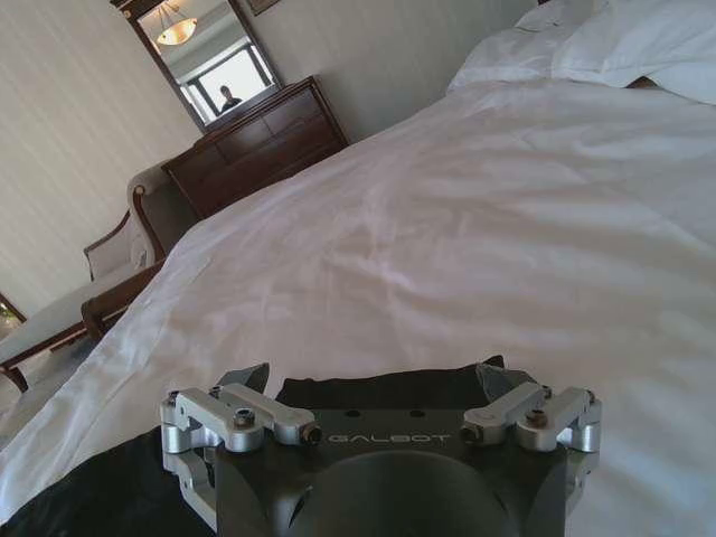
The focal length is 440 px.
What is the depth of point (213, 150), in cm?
286.4
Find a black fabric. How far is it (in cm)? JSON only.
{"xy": [120, 492], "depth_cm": 39.5}
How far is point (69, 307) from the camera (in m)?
3.166
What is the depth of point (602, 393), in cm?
25.2
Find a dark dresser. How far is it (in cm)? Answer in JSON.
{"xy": [289, 133], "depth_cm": 283.3}
